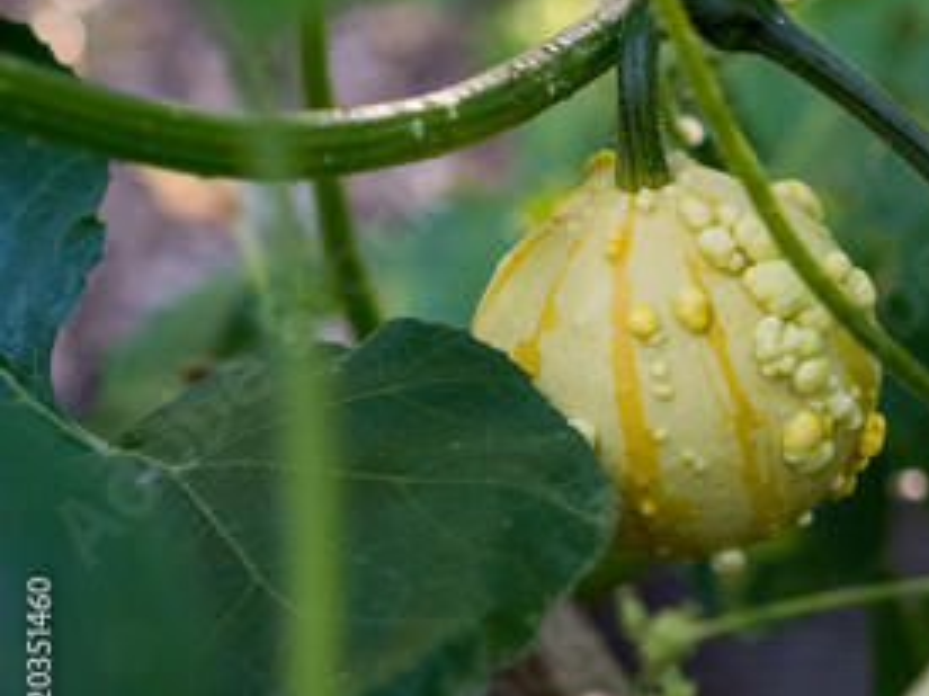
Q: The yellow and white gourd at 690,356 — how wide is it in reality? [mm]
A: approx. 78 mm
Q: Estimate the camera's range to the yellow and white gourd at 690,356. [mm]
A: approx. 541 mm
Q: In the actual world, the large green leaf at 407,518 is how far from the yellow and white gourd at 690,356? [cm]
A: approx. 7.9 cm
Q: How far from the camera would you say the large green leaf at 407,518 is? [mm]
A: approx. 487 mm
